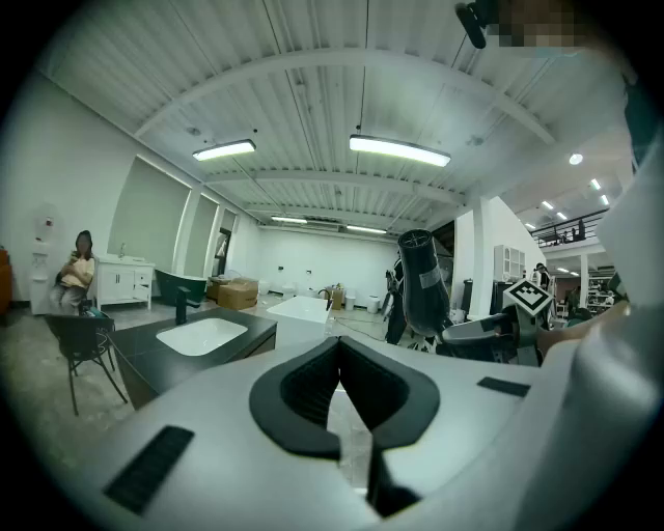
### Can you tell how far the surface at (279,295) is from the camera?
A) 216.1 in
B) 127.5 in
A) 216.1 in

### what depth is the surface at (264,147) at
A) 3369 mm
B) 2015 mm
B) 2015 mm

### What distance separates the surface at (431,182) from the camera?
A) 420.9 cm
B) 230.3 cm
B) 230.3 cm

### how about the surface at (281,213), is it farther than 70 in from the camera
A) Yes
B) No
A) Yes

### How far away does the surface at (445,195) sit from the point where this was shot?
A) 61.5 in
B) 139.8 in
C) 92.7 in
C) 92.7 in

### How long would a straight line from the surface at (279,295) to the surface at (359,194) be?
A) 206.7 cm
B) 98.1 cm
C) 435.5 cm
C) 435.5 cm

